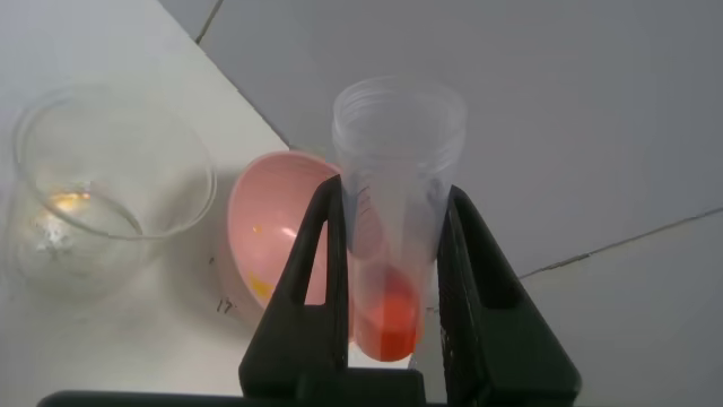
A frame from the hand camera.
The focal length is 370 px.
Question: How far is pixel <702, 196> from where the picture was taken? (in centimetres)
Answer: 28.3

Question: What is the distance between the camera and pixel <80, 112>? (in centimetres)
Answer: 27.0

Question: Could you estimate how far pixel <327, 69> is from the camera? (in centimetres)
Answer: 33.8

